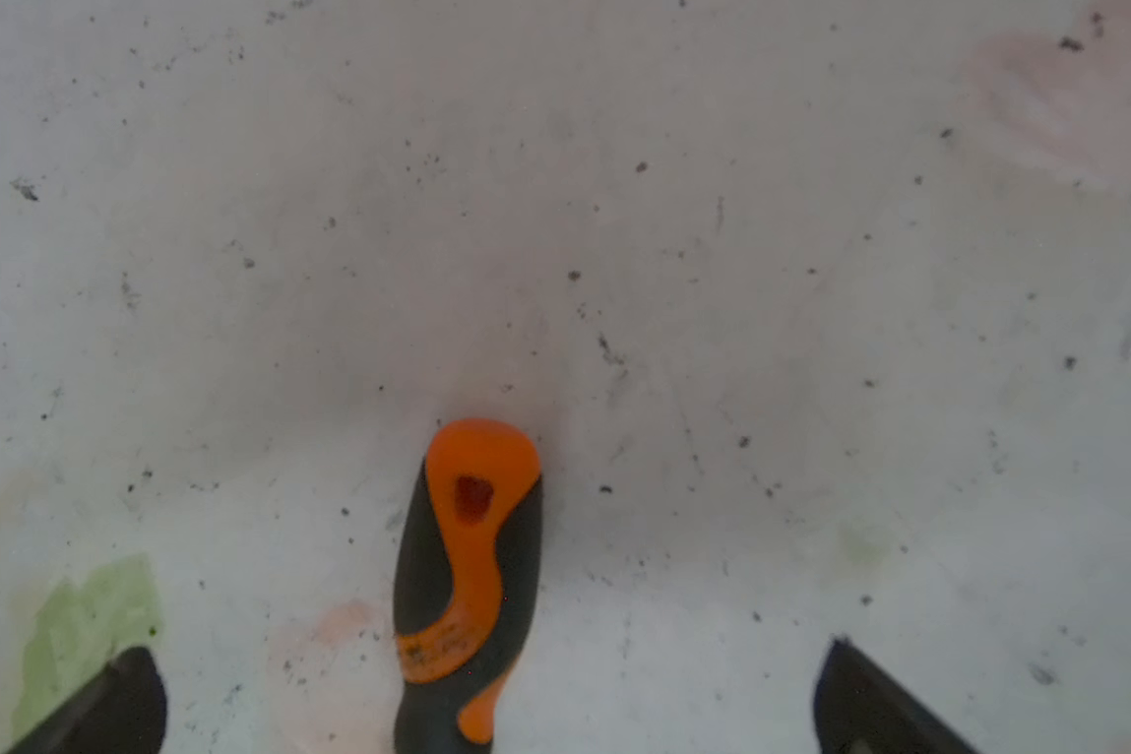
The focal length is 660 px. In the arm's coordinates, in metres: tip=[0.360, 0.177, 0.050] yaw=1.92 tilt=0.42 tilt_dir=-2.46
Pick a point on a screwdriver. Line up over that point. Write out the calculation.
Screwdriver: at (468, 632)
Spot straight below the gripper: (495, 609)
Offset right in the image ≈ -0.005 m
Offset up in the image ≈ -0.005 m
Image right, in the arm's axes = (cos(yaw), sin(yaw)) = (cos(1.92), sin(1.92)) = (-0.342, 0.940)
Image up, in the arm's axes = (-sin(yaw), cos(yaw)) = (-0.940, -0.342)
Move = offset right · image right + offset up · image up = -0.005 · (-0.342, 0.940) + (-0.005) · (-0.940, -0.342) = (0.006, -0.003) m
Goal = tip + move = (0.360, 0.177) + (0.006, -0.003) = (0.366, 0.174) m
Distance to move = √(0.006² + (-0.003)²) = 0.007 m
Lined up before moving (within 0.02 m)? 0.007 < 0.02, so yes
